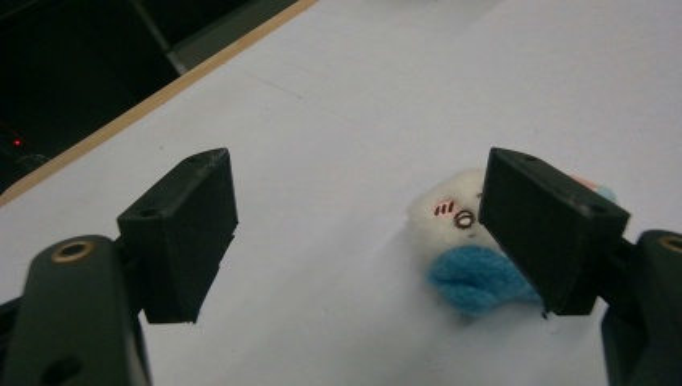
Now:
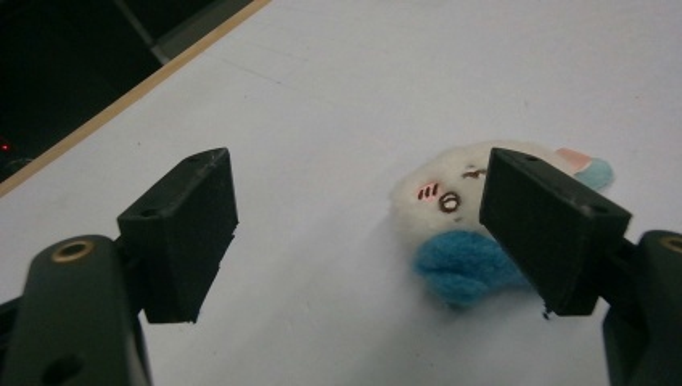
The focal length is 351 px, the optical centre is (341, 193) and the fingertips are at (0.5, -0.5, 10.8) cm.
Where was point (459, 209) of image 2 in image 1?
[473, 226]
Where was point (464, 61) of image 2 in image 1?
[478, 87]
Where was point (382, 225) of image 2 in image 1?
[398, 238]
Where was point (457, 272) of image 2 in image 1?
[469, 284]
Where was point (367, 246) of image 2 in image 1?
[382, 257]
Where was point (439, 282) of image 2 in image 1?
[452, 293]
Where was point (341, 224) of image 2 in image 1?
[358, 234]
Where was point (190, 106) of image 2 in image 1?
[212, 115]
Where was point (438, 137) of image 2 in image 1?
[452, 158]
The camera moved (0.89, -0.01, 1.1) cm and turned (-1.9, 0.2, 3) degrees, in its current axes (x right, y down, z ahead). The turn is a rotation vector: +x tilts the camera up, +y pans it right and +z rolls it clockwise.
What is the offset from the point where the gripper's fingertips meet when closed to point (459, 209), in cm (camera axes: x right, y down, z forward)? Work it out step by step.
In image 1: (473, 226)
Lens distortion: small, but there's too little parallax to triangulate reliably
Depth ≈ 12.1 cm
Right of the camera = (x - centre x) × depth / focal length = (459 - 341) × 12.1 / 351 = 4.1 cm
Down from the camera = (y - centre y) × depth / focal length = (209 - 193) × 12.1 / 351 = 0.6 cm
Offset = (right, down, depth) - fingertips = (4.1, 0.6, 12.1) - (0.5, -0.5, 10.8) = (3.6, 1.1, 1.3) cm
Between the fingers? maybe
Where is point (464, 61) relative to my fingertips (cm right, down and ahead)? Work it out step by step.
In image 1: (478, 87)
Lens distortion: small
Without the rotation = (478, 87) rotated by (1.9, -0.2, -3) degrees = (472, 67)
Parallax in x = 472 - 464 = 8 px, too small to triangulate
Depth ≈ 21.4 cm
Right of the camera = (x - centre x) × depth / focal length = (464 - 341) × 21.4 / 351 = 7.5 cm
Down from the camera = (y - centre y) × depth / focal length = (61 - 193) × 21.4 / 351 = -8.0 cm
Offset = (right, down, depth) - fingertips = (7.5, -8.0, 21.4) - (0.5, -0.5, 10.8) = (7.0, -7.5, 10.6) cm
Between the fingers? no
